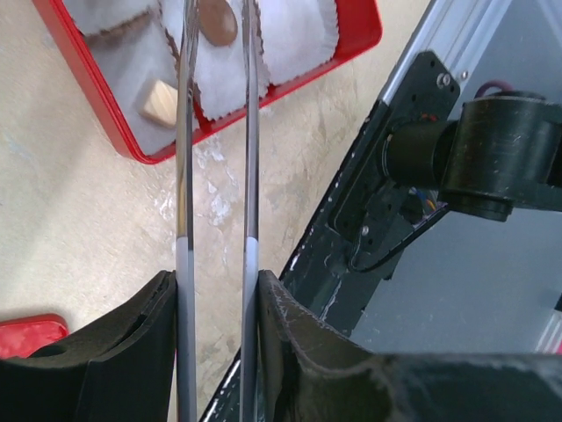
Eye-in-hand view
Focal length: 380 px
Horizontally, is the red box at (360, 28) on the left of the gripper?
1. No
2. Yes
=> 1. No
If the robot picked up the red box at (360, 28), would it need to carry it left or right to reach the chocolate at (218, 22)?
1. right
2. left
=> 2. left
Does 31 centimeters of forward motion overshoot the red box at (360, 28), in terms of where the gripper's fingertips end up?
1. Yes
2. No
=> 1. Yes
